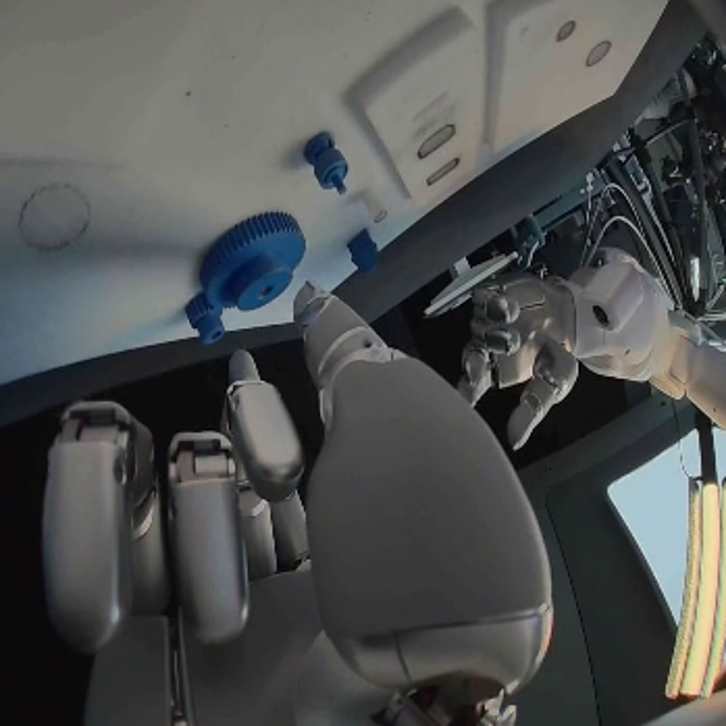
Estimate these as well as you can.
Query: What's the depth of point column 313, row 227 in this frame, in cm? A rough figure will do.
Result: Roughly 16 cm from the viewpoint.
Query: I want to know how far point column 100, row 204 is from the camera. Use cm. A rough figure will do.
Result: The camera is 6 cm from point column 100, row 204.
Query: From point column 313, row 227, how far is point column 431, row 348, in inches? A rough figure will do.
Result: They're about 104 in apart.
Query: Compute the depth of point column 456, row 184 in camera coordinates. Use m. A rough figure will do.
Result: It's about 0.21 m away.
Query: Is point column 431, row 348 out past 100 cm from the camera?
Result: yes
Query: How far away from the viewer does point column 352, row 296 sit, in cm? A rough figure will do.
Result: It's about 36 cm away.
